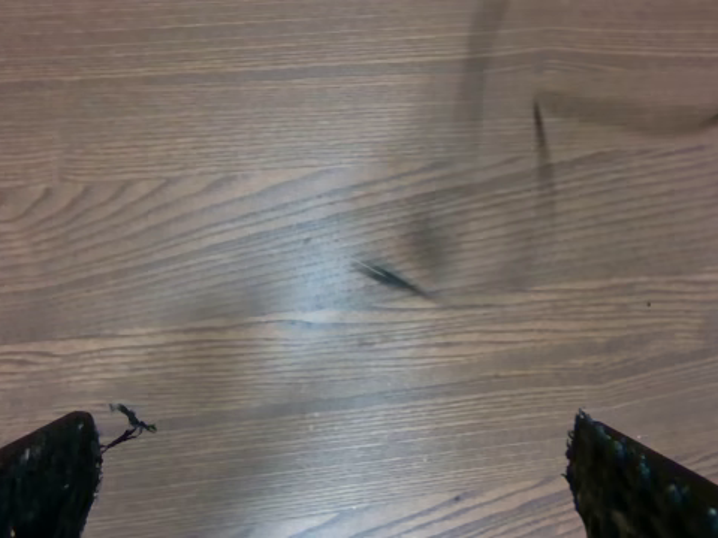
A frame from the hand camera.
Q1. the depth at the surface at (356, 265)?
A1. 41.4 centimeters

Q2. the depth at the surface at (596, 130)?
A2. 46.5 centimeters

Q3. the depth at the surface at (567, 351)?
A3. 43.7 centimeters

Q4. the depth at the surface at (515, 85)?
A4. 45.7 centimeters

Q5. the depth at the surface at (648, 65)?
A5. 48.3 centimeters

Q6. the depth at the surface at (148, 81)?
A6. 40.3 centimeters

